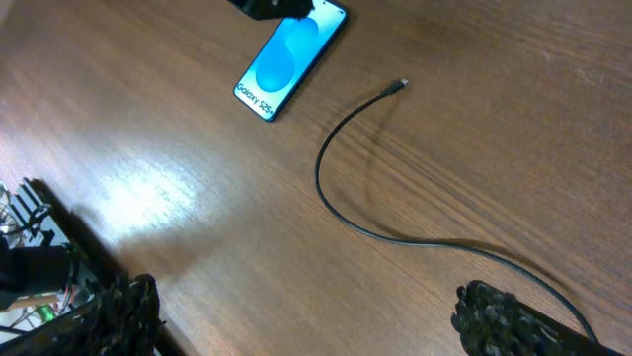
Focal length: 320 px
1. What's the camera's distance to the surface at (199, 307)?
Somewhere near 0.392m.
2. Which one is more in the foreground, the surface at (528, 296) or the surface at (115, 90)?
The surface at (528, 296) sits closer.
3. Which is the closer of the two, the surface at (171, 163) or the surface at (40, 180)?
Looks like the surface at (171, 163).
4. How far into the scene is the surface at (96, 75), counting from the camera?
About 0.537m.
